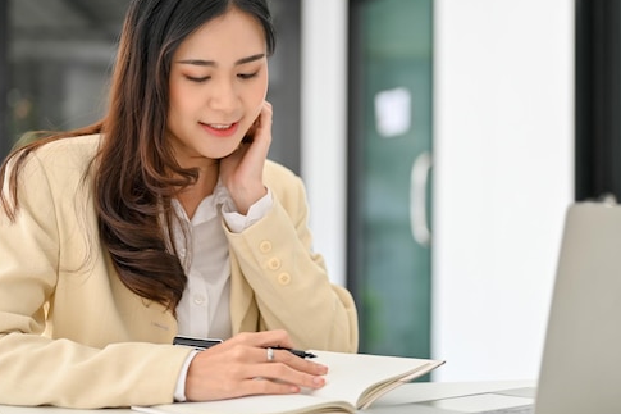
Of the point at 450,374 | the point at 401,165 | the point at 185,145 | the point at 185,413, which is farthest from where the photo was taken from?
the point at 401,165

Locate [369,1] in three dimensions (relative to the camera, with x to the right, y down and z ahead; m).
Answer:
(0.27, -0.95, 5.28)

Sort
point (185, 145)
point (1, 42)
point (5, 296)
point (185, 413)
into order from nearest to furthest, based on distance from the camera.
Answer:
point (185, 413) < point (5, 296) < point (185, 145) < point (1, 42)

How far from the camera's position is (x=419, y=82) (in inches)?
184

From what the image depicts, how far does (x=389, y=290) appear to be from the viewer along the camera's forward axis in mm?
5040

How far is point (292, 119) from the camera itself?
591cm

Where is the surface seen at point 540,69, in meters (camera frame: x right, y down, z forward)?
(0.70, -0.42, 3.47)

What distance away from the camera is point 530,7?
3531 millimetres

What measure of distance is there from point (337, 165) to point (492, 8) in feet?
6.16

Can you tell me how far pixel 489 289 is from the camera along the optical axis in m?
3.74

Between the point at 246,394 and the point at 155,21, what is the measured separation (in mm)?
607

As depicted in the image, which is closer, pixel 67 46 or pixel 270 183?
pixel 270 183

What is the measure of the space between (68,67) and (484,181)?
9.97 feet

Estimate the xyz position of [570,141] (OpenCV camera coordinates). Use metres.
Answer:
(0.75, -0.19, 3.33)

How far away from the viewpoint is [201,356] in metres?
1.37

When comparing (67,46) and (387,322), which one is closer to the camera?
(387,322)

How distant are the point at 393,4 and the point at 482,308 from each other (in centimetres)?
170

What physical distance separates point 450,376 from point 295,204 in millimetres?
2252

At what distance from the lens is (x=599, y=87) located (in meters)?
3.38

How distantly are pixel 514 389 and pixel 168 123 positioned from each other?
2.11 ft

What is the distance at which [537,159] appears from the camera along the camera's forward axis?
3470 mm

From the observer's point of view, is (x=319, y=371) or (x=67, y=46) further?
(x=67, y=46)

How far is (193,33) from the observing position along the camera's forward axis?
1.65 meters
